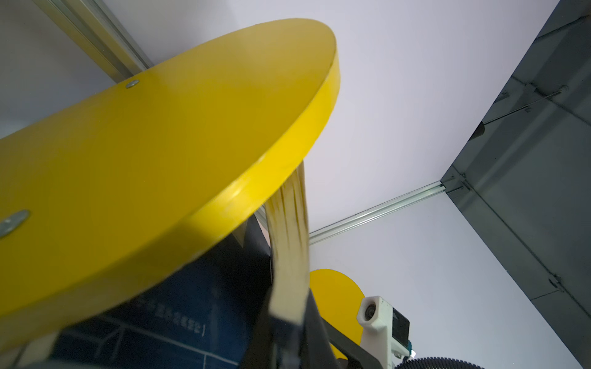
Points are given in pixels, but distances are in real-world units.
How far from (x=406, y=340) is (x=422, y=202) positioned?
1.929ft

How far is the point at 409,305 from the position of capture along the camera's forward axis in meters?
0.586

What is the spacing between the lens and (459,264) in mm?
599

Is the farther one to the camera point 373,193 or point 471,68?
point 373,193

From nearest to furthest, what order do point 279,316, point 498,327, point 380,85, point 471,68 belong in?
point 279,316 → point 380,85 → point 471,68 → point 498,327

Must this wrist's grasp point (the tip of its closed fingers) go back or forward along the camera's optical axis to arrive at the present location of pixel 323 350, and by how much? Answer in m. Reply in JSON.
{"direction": "back", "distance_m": 0.033}

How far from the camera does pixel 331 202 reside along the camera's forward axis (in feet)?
1.982

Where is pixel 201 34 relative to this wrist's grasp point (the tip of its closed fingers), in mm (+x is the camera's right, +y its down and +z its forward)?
(-90, -193, 120)

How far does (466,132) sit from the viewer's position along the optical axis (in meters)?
0.506

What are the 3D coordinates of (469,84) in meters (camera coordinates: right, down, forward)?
(0.331, -0.167, 0.382)

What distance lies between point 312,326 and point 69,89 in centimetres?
30.9

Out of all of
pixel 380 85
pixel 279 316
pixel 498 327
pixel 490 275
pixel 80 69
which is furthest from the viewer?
pixel 490 275

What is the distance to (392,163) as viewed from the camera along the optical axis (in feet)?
1.722

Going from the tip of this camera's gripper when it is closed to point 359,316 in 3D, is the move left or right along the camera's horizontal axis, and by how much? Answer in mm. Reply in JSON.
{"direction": "right", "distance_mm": 83}

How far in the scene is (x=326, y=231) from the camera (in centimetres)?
72.7

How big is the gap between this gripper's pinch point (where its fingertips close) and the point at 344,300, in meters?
0.434

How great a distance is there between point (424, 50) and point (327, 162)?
23.3 centimetres

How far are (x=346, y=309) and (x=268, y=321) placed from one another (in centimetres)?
45.5

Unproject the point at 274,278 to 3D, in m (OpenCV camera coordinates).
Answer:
(-0.006, 0.035, 0.081)

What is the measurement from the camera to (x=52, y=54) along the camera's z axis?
0.192 meters

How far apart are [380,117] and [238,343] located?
0.385 meters

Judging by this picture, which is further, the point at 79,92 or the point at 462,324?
the point at 462,324

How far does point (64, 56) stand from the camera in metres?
0.195

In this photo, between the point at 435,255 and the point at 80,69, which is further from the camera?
the point at 435,255

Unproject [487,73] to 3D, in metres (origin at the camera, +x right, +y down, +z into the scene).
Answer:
(0.354, -0.182, 0.371)

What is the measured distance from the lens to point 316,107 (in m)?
0.063

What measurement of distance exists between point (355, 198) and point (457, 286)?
1.161ft
